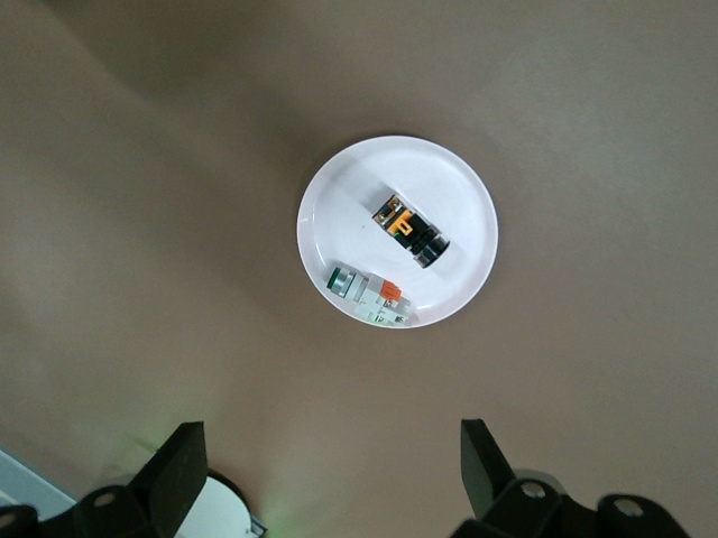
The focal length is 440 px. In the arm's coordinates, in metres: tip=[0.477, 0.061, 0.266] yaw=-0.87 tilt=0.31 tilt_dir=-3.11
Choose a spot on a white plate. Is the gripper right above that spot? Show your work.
White plate: at (338, 232)
Where the gripper would land: (398, 246)
Error right in the image ≈ -0.060 m
Error up in the image ≈ 0.002 m
Image right, in the arm's axes = (cos(yaw), sin(yaw)) = (cos(-0.87), sin(-0.87)) = (0.645, -0.764)
Image up, in the arm's axes = (-sin(yaw), cos(yaw)) = (0.764, 0.645)
Move = error right × image right + error up × image up = -0.060 × (0.645, -0.764) + 0.002 × (0.764, 0.645) = (-0.037, 0.047) m
Goal = tip + move = (0.477, 0.061) + (-0.037, 0.047) = (0.440, 0.108) m
Distance to move = √((-0.037)² + 0.047²) = 0.060 m
Lined up (within 0.02 m)? 0.060 ≥ 0.02, so no
